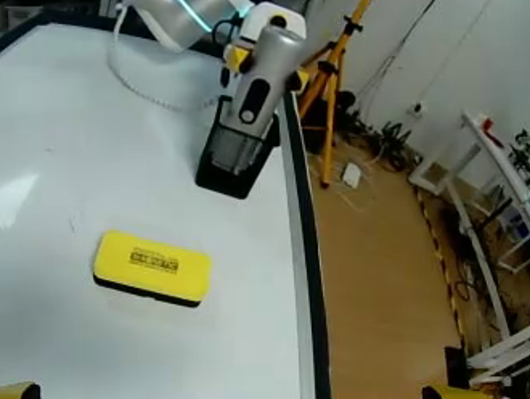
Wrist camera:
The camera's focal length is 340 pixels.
[INFO] the eraser tip-to-tip length: 0.111 m
[INFO] depth to the eraser: 0.309 m
